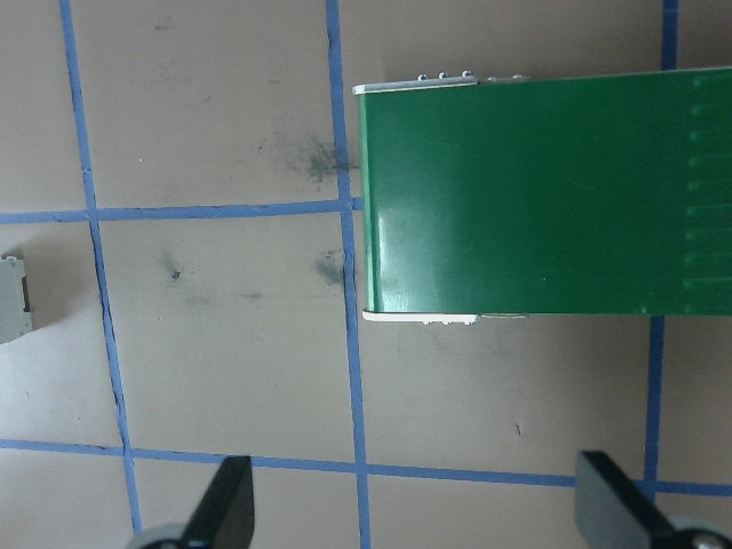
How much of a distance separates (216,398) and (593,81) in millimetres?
407

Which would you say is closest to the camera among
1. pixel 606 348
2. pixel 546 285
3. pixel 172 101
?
pixel 546 285

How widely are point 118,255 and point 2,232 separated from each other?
12.9cm

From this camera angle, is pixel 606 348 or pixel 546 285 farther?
pixel 606 348

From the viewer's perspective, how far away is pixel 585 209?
338 millimetres

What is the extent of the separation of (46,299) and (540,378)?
1.540 feet

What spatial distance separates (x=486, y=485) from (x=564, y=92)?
32.4cm

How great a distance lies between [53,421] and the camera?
54.3 cm

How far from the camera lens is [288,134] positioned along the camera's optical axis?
0.439 m

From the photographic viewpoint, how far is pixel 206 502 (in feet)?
0.392

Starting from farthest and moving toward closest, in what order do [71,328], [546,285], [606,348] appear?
[71,328] → [606,348] → [546,285]

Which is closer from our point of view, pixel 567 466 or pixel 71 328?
pixel 567 466

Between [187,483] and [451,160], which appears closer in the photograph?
[451,160]

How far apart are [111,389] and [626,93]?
0.510m

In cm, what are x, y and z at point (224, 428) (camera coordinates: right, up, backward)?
(-14.0, -14.9, -50.2)

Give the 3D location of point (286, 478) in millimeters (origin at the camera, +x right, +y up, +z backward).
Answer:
(-81, -195, -498)

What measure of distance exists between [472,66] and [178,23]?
0.247 m

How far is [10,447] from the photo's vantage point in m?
0.562

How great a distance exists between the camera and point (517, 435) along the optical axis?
0.443m

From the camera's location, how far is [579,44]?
0.382 m

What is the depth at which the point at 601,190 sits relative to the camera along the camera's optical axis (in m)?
0.334

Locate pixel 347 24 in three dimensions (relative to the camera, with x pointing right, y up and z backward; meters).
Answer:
(-0.020, 0.193, -0.413)

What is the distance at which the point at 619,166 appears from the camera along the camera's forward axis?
0.330 m
